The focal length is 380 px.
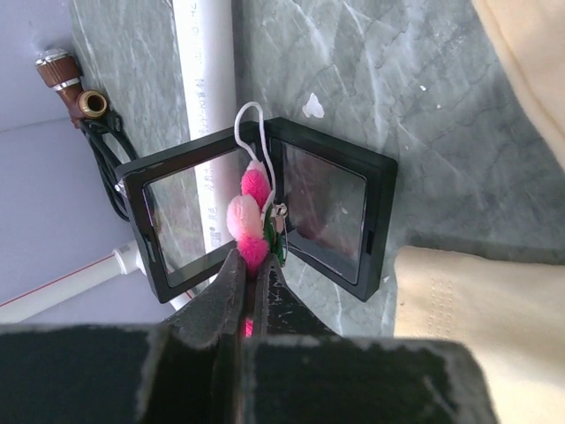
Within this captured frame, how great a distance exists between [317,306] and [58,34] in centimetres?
37.4

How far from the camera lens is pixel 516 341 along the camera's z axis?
13.0 centimetres

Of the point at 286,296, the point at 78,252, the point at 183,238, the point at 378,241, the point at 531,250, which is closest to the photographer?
the point at 286,296

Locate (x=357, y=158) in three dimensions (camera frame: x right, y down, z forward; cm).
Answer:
(2.9, -2.0, 14.7)

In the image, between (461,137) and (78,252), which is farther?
(78,252)

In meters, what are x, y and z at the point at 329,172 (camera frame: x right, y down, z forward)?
(0.021, -0.017, 0.168)

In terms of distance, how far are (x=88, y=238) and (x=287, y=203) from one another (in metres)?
0.344

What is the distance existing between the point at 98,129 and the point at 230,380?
38.8cm

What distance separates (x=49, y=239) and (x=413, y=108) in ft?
1.449

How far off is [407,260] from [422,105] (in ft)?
0.191

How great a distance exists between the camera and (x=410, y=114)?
0.130 metres

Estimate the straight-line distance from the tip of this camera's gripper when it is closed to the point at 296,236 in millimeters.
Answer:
59

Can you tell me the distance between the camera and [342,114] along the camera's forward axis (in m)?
0.153

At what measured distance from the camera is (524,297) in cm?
12.3

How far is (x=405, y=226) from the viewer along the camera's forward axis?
15.2cm

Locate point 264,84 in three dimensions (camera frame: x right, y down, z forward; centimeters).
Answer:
(-0.9, -6.1, 18.2)

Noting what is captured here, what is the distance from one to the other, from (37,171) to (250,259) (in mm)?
443

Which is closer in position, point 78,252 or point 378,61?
point 378,61

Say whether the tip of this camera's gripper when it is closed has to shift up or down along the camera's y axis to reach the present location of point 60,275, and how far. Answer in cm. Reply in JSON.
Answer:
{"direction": "down", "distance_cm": 5.2}

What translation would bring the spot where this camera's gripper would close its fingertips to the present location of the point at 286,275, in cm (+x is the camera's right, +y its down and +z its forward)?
(1.2, 2.1, 9.1)

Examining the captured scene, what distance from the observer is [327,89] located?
0.506 ft

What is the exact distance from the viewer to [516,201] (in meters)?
0.116

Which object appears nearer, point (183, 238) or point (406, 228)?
point (406, 228)

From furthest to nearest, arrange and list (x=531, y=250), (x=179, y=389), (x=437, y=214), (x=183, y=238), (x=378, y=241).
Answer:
(x=183, y=238), (x=378, y=241), (x=437, y=214), (x=531, y=250), (x=179, y=389)

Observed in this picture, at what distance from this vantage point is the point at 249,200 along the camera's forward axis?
0.134 metres

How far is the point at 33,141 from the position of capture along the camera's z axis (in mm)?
467

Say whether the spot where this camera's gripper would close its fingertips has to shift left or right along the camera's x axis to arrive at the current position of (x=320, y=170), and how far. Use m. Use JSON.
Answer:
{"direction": "right", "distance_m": 0.026}
